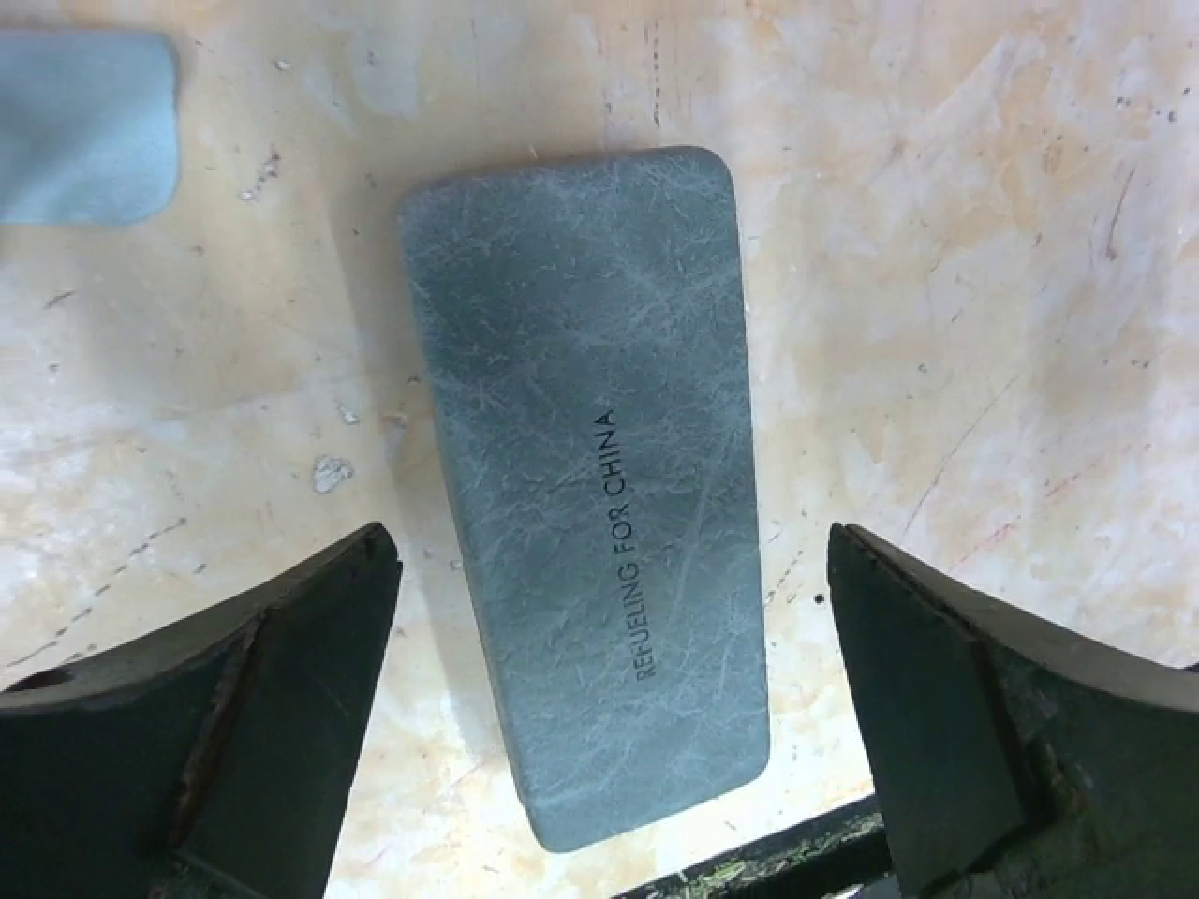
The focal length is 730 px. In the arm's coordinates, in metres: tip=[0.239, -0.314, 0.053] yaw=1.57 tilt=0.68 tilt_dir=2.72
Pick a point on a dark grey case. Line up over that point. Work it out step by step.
Dark grey case: pixel (576, 285)
Going straight down, the gripper lands at: (603, 532)
Error right in the image ≈ -0.006 m
Error up in the image ≈ 0.052 m
Image right, in the arm's axes = (cos(yaw), sin(yaw)) = (cos(1.57), sin(1.57)) = (0.001, 1.000)
Image up, in the arm's axes = (-sin(yaw), cos(yaw)) = (-1.000, 0.001)
Move = error right × image right + error up × image up = -0.006 × (0.001, 1.000) + 0.052 × (-1.000, 0.001) = (-0.052, -0.006) m
Goal = tip + move = (0.239, -0.314) + (-0.052, -0.006) = (0.187, -0.320) m
Length of the move = √((-0.052)² + (-0.006)²) = 0.052 m
Lined up before the move (within 0.02 m)? 0.052 ≥ 0.02, so no
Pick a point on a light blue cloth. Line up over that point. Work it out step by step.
Light blue cloth: pixel (88, 130)
Going straight down, the gripper lands at: (603, 532)
Error right in the image ≈ -0.089 m
Error up in the image ≈ 0.080 m
Image right, in the arm's axes = (cos(yaw), sin(yaw)) = (cos(1.57), sin(1.57)) = (0.001, 1.000)
Image up, in the arm's axes = (-sin(yaw), cos(yaw)) = (-1.000, 0.001)
Move = error right × image right + error up × image up = -0.089 × (0.001, 1.000) + 0.080 × (-1.000, 0.001) = (-0.080, -0.089) m
Goal = tip + move = (0.239, -0.314) + (-0.080, -0.089) = (0.159, -0.403) m
Length of the move = √((-0.080)² + (-0.089)²) = 0.120 m
Lined up before the move (within 0.02 m)? 0.120 ≥ 0.02, so no
